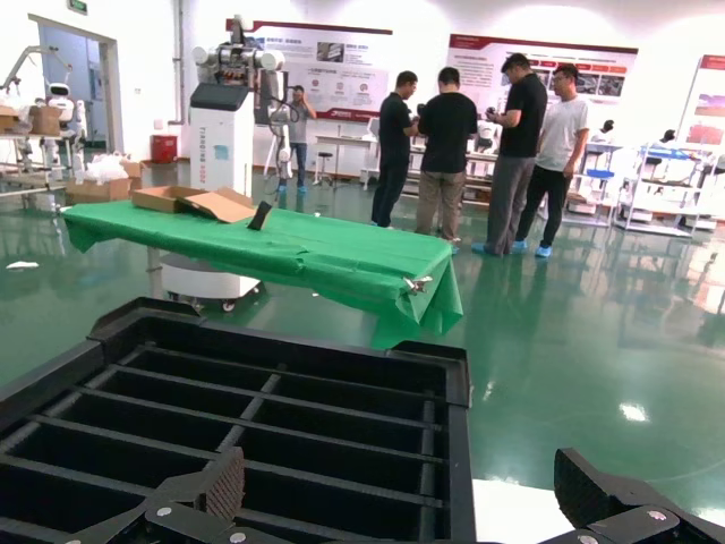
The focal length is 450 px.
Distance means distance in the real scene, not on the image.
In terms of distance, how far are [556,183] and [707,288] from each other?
1605 millimetres

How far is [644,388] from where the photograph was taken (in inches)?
85.47

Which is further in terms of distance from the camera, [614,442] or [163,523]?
[614,442]

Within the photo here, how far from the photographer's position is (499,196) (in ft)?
12.184

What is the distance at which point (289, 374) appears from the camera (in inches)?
18.48

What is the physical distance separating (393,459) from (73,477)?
0.775 feet

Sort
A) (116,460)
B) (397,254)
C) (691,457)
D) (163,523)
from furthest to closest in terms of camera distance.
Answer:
(691,457), (397,254), (116,460), (163,523)

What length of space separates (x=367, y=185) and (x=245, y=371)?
6486mm

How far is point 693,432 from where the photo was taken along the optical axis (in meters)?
1.865

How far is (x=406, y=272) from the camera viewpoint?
2.675ft

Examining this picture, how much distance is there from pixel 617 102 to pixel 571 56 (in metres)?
0.903

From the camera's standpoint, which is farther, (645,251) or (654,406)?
(645,251)

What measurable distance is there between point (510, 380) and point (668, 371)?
95.9cm

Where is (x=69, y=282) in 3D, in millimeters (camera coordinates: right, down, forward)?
(-1812, 50, 2697)

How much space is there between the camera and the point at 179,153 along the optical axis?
7.242 meters

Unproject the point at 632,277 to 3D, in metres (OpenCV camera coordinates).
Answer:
(2.408, 0.022, 3.961)

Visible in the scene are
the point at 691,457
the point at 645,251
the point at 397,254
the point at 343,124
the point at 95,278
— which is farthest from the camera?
the point at 343,124

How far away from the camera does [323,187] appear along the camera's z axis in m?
6.577

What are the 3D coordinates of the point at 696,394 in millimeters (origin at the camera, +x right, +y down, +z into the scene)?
(1631, 593, 2160)

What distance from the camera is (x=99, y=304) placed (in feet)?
8.117

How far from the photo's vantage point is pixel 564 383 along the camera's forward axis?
215.5cm

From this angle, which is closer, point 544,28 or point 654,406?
point 654,406

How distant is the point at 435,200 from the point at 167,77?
540.4 centimetres
